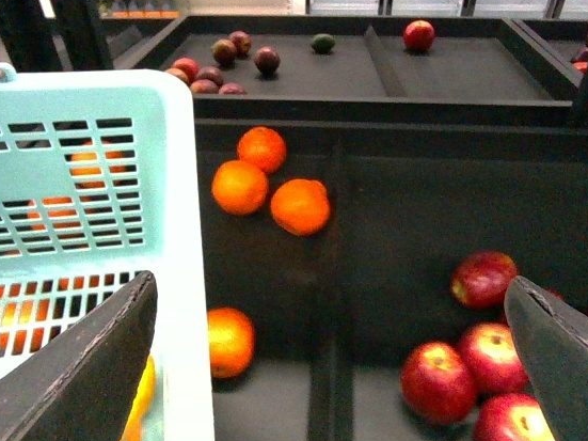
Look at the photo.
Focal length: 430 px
Can you confirm the basket at (57, 226) lies to the right of the end effector? Write 1 for yes and 0 for no. -> 0
Need depth of the basket at (57, 226) from the camera. -> 37.0 centimetres
